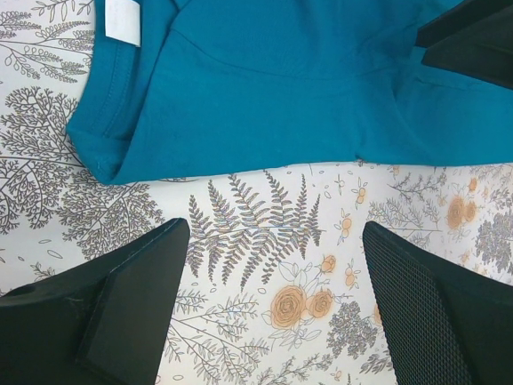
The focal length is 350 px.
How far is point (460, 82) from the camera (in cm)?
43.6
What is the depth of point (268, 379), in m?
0.310
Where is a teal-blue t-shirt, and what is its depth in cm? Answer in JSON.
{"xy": [261, 68], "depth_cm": 26.9}
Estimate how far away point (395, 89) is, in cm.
36.4
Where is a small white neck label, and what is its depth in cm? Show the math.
Position in the image: (121, 9)
Opposite edges: (105, 18), (140, 18)
Apparent size = 140 - 105 = 35 px
Actual size ~ 2.0 cm
Distance from the camera = focal length * actual size / apparent size = 350 * 2.0 / 35 = 20.0 cm
